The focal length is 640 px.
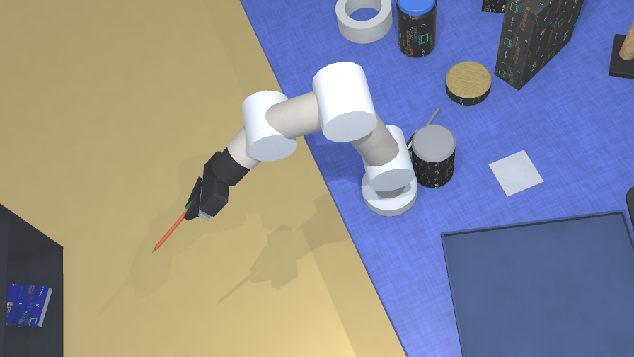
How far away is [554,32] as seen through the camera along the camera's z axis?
115.5 cm

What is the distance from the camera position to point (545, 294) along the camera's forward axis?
104.8cm

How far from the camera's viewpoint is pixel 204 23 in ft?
7.566

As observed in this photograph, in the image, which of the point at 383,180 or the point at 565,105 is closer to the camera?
the point at 383,180

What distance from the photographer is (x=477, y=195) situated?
45.08 inches

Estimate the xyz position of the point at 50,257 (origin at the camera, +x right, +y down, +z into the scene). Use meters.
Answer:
(-0.821, 0.243, 1.971)

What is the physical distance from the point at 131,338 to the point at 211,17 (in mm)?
1159

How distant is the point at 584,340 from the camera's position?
1.008 meters

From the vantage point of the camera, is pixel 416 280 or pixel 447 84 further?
pixel 447 84

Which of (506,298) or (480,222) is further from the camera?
(480,222)

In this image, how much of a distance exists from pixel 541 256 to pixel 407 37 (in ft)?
1.575

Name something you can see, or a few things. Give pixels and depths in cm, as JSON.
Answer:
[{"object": "can", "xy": [468, 83], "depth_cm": 121.0}, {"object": "tile", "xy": [516, 173], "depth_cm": 114.8}]

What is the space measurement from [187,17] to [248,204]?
80.6 cm

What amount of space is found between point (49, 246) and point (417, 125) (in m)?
1.278

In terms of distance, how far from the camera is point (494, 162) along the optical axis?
45.83 inches

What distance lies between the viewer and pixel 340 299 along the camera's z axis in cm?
178.4

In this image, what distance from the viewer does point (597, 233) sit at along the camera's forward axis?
1079 mm

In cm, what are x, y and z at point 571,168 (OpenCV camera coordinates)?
(45.4, -1.7, 114.0)
